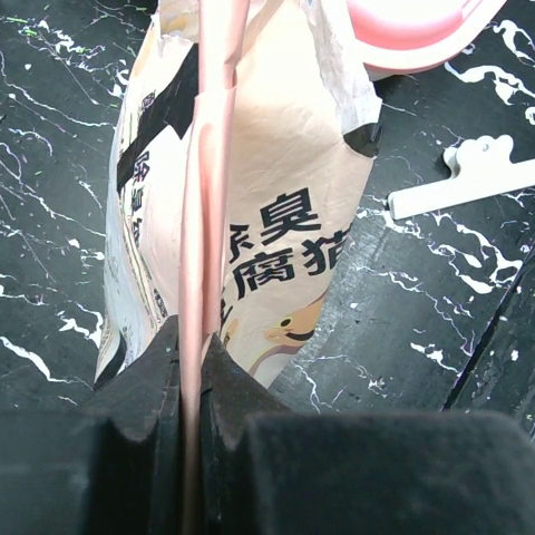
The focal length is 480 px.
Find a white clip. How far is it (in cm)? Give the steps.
Location: (486, 175)
Edge pixels: (473, 139), (487, 196)
Apparent size = sqrt((487 - 473)^2 + (196 - 139)^2) = 59 px
Physical size: about 4.5 cm
Depth = focal length * physical size / apparent size = 480 * 4.5 / 59 = 36.6 cm
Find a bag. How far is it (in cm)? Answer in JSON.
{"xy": [283, 134], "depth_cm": 14.4}
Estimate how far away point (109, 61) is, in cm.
38.1
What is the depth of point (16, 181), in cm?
37.3
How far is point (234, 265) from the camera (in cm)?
18.8
